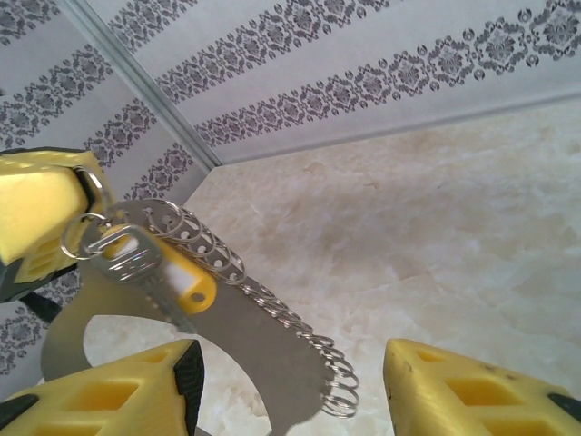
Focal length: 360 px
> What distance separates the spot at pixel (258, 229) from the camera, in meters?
Depth: 0.588 meters.
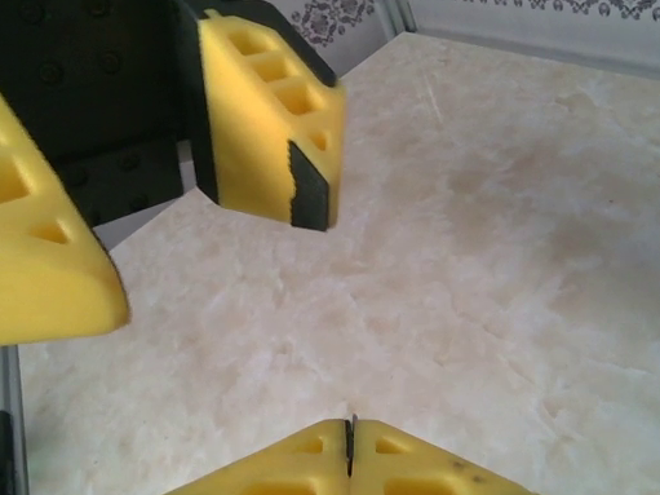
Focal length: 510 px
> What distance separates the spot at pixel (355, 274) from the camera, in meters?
Depth: 0.479 meters.
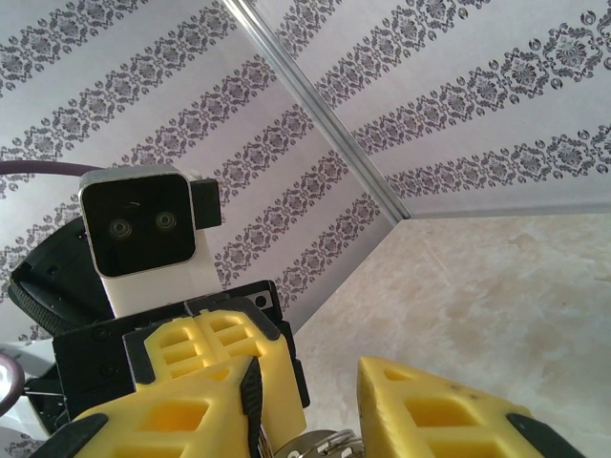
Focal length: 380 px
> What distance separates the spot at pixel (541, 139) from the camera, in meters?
Depth: 0.524 meters.
